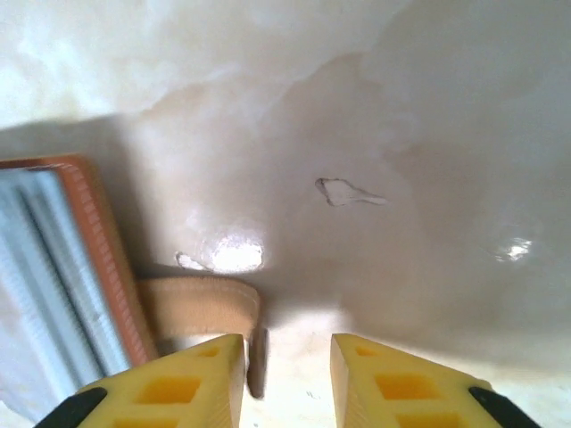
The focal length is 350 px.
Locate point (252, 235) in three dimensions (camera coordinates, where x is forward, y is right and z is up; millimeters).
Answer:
(97, -9, -5)

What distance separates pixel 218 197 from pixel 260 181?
0.54 inches

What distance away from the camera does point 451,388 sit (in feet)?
0.20

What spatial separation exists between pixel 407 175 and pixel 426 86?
19 mm

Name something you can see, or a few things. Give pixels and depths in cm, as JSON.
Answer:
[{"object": "holder", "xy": [62, 267], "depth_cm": 9.4}]

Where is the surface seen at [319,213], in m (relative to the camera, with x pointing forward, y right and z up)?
(0.089, 0.009, 0.001)

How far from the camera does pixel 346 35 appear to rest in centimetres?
7.2

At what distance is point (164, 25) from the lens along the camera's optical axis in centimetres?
8.1

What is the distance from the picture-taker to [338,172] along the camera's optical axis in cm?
8.3

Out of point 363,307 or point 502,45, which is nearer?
point 502,45

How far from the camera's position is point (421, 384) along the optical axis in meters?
0.07

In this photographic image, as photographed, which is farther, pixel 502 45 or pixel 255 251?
pixel 255 251

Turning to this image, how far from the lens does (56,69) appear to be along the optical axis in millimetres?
94

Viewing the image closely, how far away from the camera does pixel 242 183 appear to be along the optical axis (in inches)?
3.60

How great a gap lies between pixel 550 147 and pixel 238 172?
0.224 feet

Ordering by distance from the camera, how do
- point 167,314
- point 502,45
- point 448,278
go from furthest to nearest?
point 167,314 → point 448,278 → point 502,45

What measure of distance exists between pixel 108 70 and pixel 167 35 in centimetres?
2.0

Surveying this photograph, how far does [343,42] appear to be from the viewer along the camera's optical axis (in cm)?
7.2
